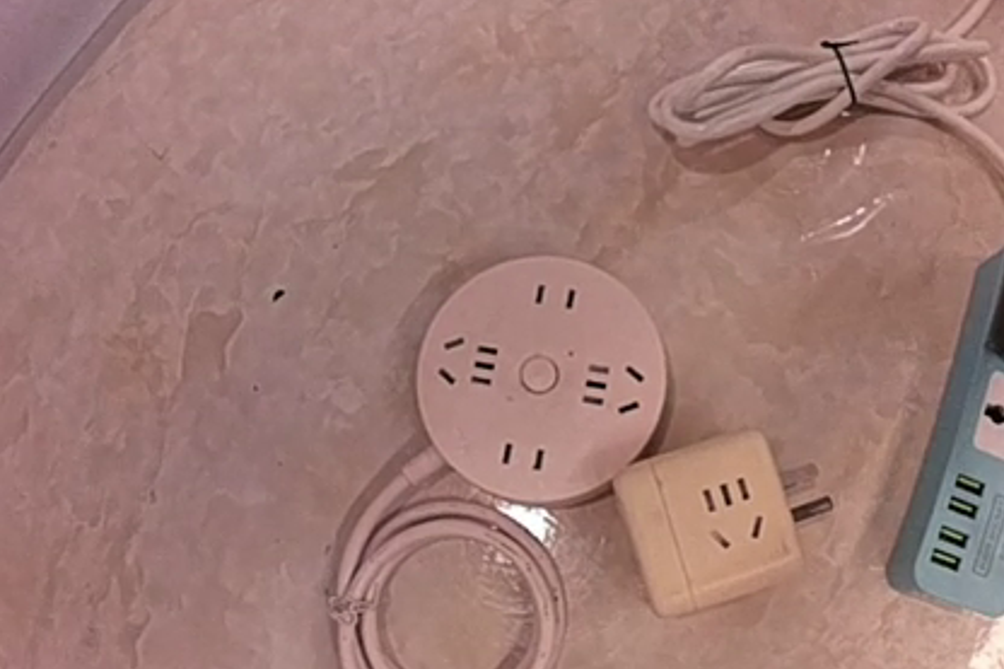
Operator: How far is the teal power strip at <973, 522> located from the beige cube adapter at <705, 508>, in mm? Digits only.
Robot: 114
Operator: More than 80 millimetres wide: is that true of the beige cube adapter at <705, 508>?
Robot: No.
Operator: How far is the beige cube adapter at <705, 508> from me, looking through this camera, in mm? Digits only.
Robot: 290
